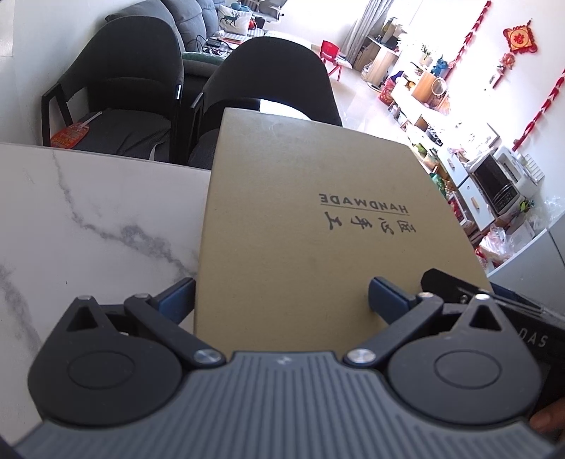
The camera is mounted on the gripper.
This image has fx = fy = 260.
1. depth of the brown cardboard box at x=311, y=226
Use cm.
about 17.3 cm
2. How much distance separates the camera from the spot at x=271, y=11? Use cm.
about 296.2 cm
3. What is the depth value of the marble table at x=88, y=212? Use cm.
about 27.5 cm
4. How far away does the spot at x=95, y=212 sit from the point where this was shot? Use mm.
about 280 mm
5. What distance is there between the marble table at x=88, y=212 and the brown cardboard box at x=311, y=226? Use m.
about 0.291 m
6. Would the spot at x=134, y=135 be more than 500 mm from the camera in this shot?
yes
